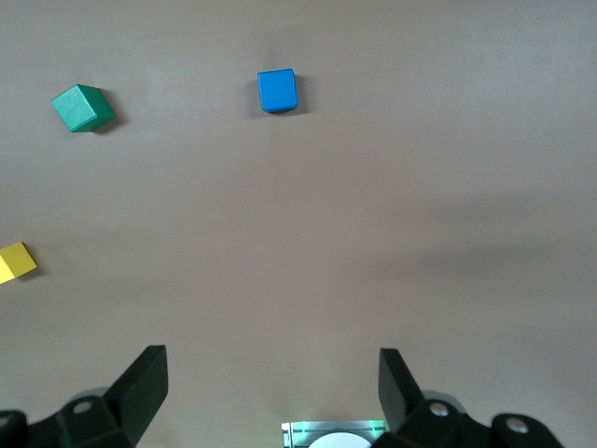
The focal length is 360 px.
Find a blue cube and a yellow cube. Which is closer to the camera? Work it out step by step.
Blue cube: at (277, 90), depth ≈ 48.1 cm
Yellow cube: at (16, 261), depth ≈ 58.9 cm
Comparison: 48.1 < 58.9
Closer to the camera: blue cube
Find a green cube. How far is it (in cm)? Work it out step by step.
Location: (83, 107)
Opposite edges: (63, 122), (103, 95)
Apparent span = √((103 − 63)² + (122 − 95)²) = 48 px
Real span ≈ 6.9 cm
Distance from the camera = focal length × real span ÷ apparent span = 360 × 6.9 ÷ 48 = 51.8 cm
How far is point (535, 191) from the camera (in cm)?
56.1
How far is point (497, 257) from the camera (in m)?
0.59
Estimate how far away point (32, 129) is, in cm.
56.1
